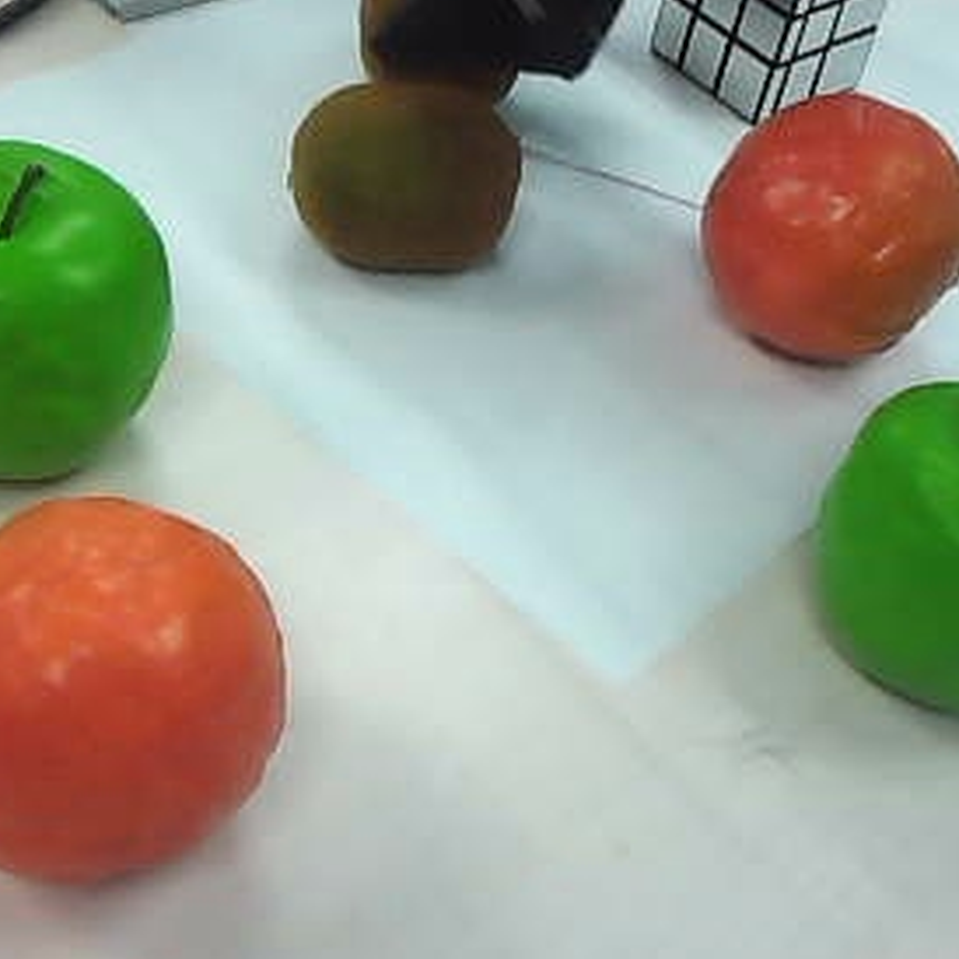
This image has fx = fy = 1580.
How much jaw opening does the kiwi at x=400, y=166 require?
about 6.9 cm
